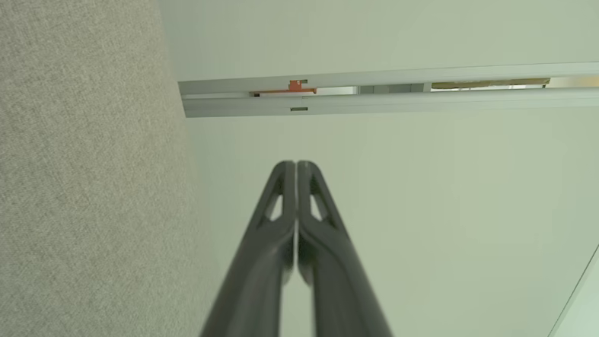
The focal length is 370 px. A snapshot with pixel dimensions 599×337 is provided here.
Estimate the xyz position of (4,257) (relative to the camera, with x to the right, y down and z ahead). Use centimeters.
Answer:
(-13.8, 4.2, 16.7)

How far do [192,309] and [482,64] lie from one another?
0.651m

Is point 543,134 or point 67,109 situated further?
point 543,134

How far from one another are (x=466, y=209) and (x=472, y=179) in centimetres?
8.5

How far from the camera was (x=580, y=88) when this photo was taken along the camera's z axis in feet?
2.388

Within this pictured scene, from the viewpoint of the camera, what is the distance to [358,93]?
0.740 meters

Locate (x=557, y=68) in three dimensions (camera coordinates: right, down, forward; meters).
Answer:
(0.485, -0.189, 0.697)

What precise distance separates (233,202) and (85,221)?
2.175 feet

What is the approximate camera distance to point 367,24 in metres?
0.667

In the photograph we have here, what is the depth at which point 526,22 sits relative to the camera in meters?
0.655

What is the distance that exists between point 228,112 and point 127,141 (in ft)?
1.628

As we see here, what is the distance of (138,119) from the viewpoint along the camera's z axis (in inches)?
11.58

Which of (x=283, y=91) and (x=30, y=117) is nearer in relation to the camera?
(x=30, y=117)

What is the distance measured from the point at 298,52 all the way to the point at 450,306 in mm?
830

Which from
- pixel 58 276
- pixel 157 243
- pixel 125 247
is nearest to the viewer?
pixel 58 276

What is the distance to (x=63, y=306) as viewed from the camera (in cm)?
20.5

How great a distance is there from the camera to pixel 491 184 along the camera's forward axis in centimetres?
84.3

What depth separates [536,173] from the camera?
82.6 cm

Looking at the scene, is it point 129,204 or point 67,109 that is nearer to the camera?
point 67,109

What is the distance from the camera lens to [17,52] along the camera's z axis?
17.2 cm

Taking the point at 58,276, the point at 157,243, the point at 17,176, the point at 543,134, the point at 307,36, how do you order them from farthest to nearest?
the point at 543,134
the point at 307,36
the point at 157,243
the point at 58,276
the point at 17,176

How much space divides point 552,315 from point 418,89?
800mm

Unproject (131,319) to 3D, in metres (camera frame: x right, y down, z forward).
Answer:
(-0.127, 0.114, 0.276)
